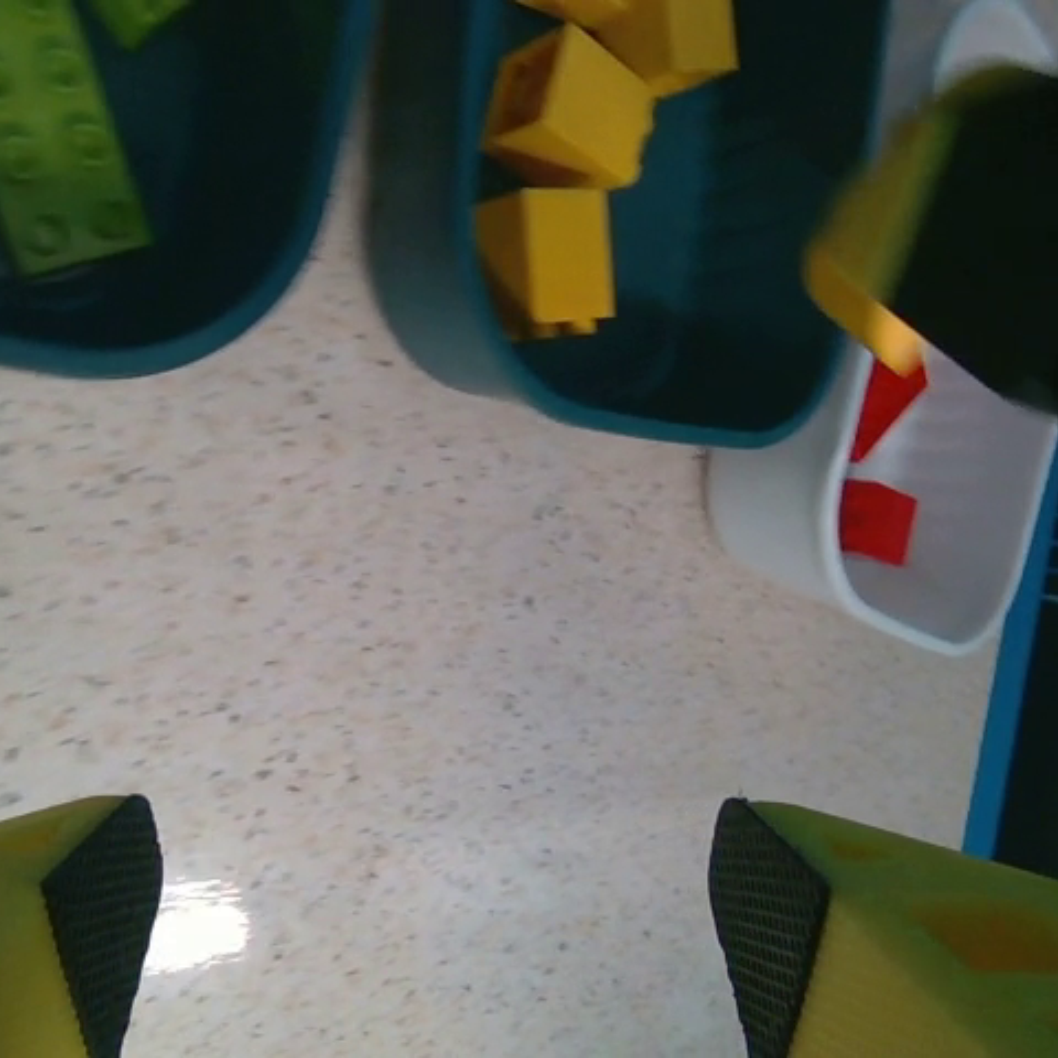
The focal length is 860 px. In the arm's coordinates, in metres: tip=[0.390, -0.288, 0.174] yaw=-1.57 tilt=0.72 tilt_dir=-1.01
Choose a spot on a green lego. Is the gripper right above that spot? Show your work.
Green lego: pixel (14, 65)
Where the gripper would land: (75, 603)
Offset right in the image: about -0.011 m
Offset up in the image: about 0.126 m
Image right, in the arm's axes = (cos(yaw), sin(yaw)) = (cos(-1.57), sin(-1.57)) = (0.001, -1.000)
Image up, in the arm's axes = (-sin(yaw), cos(yaw)) = (1.000, 0.001)
Move = offset right * image right + offset up * image up = -0.011 * (0.001, -1.000) + 0.126 * (1.000, 0.001) = (0.126, 0.011) m
New position = tip + move = (0.390, -0.288) + (0.126, 0.011) = (0.516, -0.277) m
Distance to move = sqrt(0.126^2 + 0.011^2) = 0.126 m
Lined up (within 0.02 m)? 0.126 >= 0.02, so no
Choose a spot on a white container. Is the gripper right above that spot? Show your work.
White container: pixel (968, 452)
Where the gripper would land: (75, 603)
Offset right in the image: about 0.397 m
Offset up in the image: about 0.033 m
Image right, in the arm's axes = (cos(yaw), sin(yaw)) = (cos(-1.57), sin(-1.57)) = (0.001, -1.000)
Image up, in the arm's axes = (-sin(yaw), cos(yaw)) = (1.000, 0.001)
Move = offset right * image right + offset up * image up = 0.397 * (0.001, -1.000) + 0.033 * (1.000, 0.001) = (0.033, -0.397) m
New position = tip + move = (0.390, -0.288) + (0.033, -0.397) = (0.423, -0.685) m
Distance to move = sqrt(0.033^2 + (-0.397)^2) = 0.398 m
Lined up (within 0.02 m)? 0.398 >= 0.02, so no
